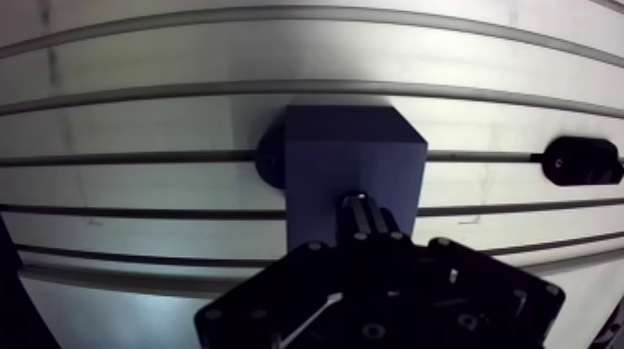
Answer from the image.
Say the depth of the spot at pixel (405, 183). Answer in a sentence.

The camera sees the spot at pixel (405, 183) at a depth of 18.5 cm.

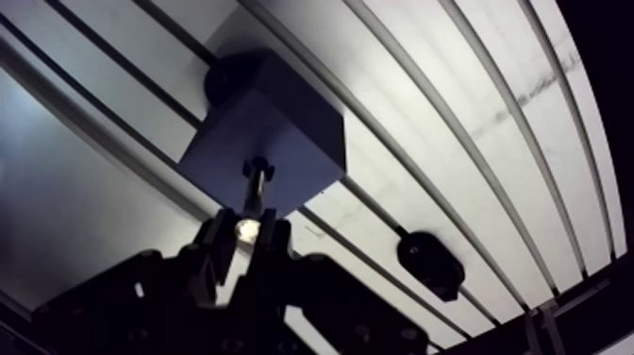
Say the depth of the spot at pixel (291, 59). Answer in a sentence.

The camera sees the spot at pixel (291, 59) at a depth of 23.8 cm.

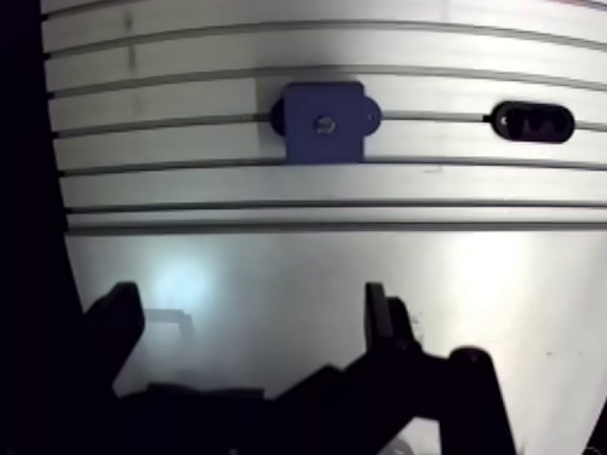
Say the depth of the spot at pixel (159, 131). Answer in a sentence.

The camera sees the spot at pixel (159, 131) at a depth of 50.6 cm.

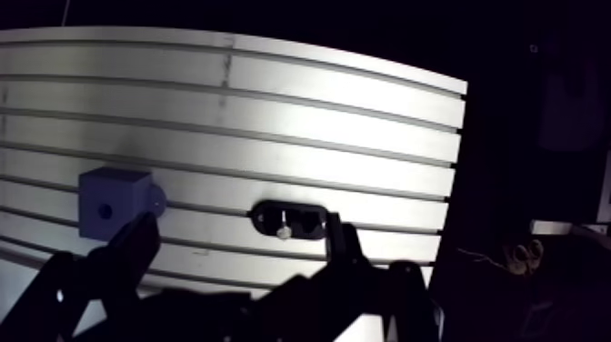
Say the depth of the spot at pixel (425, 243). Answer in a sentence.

The camera sees the spot at pixel (425, 243) at a depth of 47.9 cm.

